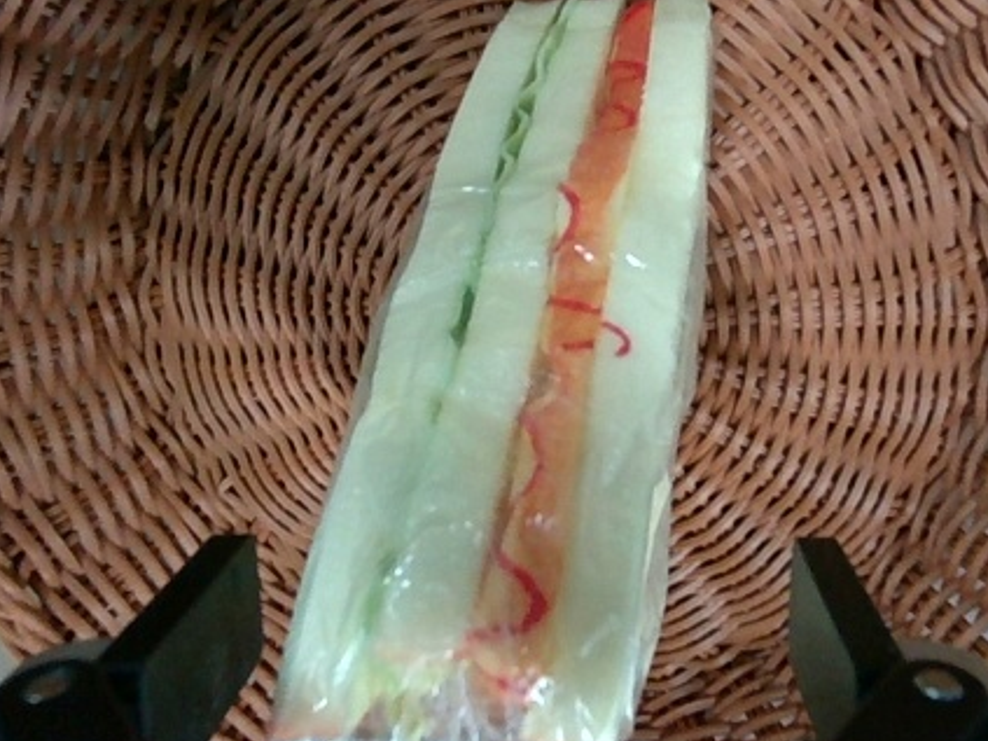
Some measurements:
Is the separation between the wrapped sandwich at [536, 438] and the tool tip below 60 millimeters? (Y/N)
Y

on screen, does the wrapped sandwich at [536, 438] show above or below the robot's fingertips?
above

